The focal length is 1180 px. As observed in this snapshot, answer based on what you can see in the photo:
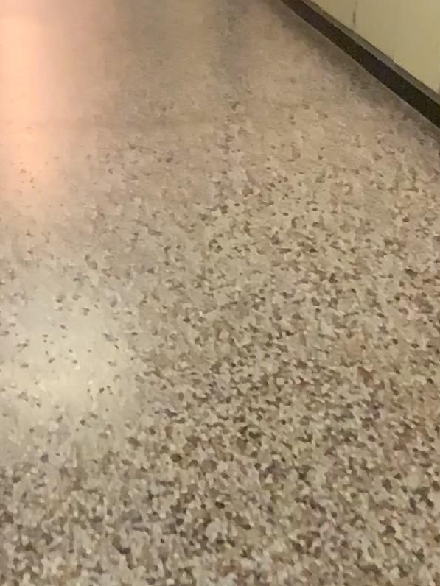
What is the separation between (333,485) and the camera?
2.40 meters

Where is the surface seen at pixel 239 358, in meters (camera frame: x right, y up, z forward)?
(0.05, -0.16, 2.92)

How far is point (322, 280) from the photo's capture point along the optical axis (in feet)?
11.1

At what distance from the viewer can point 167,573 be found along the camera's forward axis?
83.6 inches

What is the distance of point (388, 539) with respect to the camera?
2.22 meters

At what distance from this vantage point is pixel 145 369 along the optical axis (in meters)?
2.86

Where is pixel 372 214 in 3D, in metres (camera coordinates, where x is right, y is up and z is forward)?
(0.49, 0.25, 3.88)

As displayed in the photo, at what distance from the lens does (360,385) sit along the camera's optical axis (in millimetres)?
2789

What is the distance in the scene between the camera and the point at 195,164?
14.2ft

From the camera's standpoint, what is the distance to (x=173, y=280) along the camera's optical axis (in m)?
3.37

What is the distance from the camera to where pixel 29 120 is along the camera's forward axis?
15.8ft
